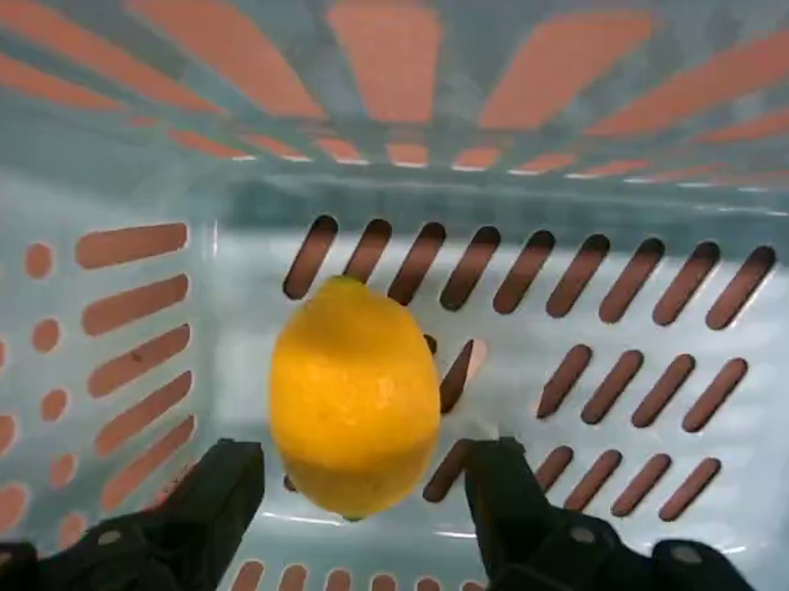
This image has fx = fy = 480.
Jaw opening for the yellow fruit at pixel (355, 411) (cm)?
5.6 centimetres
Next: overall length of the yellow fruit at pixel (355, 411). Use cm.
8.1 centimetres
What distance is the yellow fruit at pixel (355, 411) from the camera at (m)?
0.146 metres
